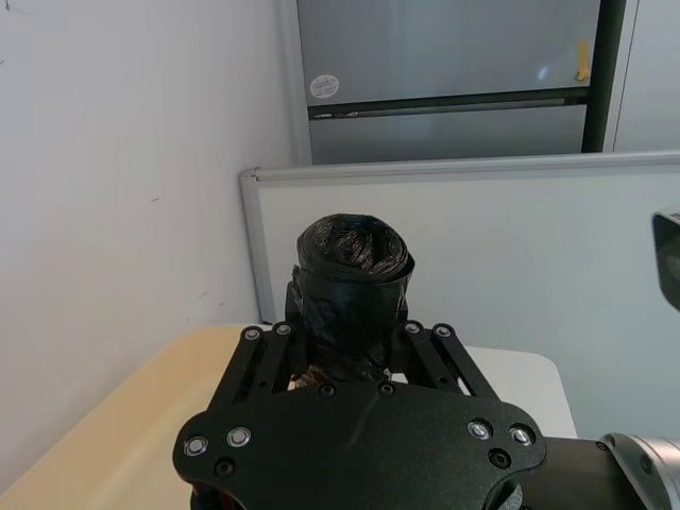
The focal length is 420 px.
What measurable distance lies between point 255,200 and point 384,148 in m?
0.354

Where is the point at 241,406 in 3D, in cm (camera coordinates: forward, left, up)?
(10.8, 2.6, -3.8)

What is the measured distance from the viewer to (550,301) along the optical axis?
2.281 feet

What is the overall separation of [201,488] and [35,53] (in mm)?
458

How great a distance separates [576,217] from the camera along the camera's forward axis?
636 millimetres

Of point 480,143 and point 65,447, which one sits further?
point 480,143

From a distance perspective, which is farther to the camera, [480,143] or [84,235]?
[480,143]

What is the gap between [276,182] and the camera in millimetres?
715

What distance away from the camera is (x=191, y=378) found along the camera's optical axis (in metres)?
0.519

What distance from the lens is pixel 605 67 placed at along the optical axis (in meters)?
0.815

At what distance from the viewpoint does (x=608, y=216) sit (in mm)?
627

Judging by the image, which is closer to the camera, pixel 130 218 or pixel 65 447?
pixel 65 447

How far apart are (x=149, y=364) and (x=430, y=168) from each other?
480 millimetres

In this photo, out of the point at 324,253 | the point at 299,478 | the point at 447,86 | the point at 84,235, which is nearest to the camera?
the point at 299,478

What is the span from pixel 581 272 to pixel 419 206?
28.1 centimetres

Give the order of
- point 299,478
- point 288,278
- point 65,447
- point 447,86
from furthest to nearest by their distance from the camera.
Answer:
1. point 447,86
2. point 288,278
3. point 65,447
4. point 299,478

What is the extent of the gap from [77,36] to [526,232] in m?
0.639

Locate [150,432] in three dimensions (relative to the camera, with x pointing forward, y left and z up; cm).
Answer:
(45.0, 20.6, -18.8)

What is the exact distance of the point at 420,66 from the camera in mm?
866

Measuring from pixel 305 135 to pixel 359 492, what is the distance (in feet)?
3.033

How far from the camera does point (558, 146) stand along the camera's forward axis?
0.882 meters

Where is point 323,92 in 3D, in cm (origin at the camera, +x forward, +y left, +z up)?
(91.7, 3.8, 36.6)

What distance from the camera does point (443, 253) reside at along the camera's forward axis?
70.3 cm
